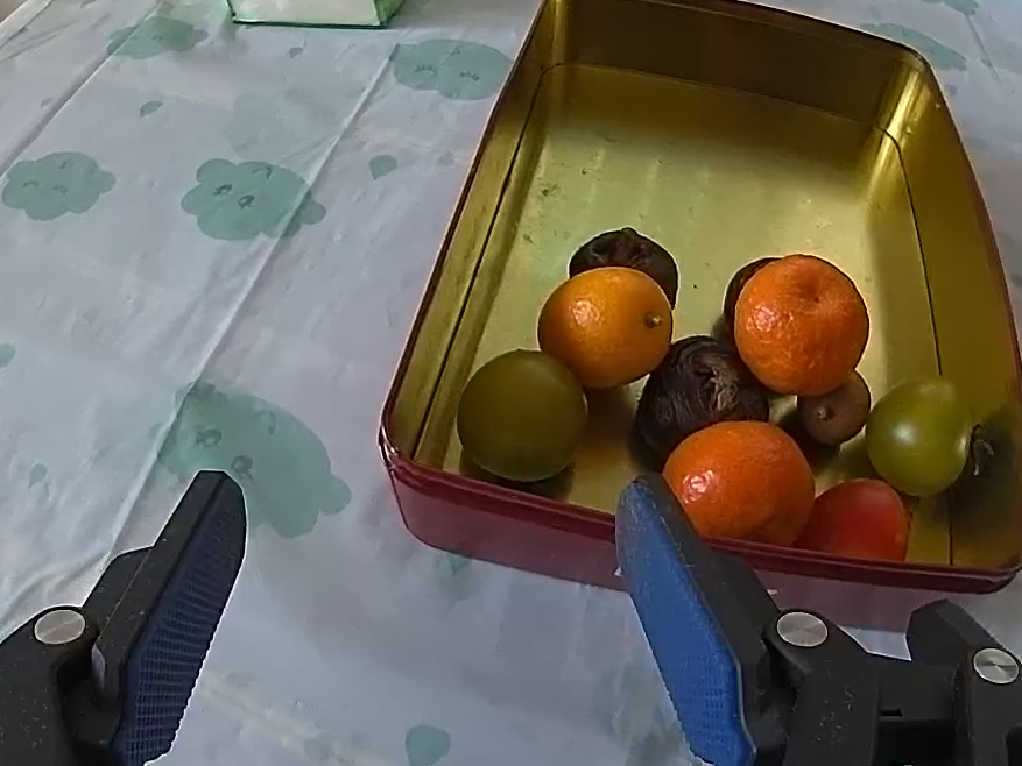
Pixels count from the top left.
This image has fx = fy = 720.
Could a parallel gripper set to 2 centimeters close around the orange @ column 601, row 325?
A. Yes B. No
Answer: B. No
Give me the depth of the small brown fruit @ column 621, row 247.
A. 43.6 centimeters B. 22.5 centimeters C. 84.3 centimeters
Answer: B. 22.5 centimeters
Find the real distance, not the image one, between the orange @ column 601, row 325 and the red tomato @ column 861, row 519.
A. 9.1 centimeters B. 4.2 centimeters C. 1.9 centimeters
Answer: A. 9.1 centimeters
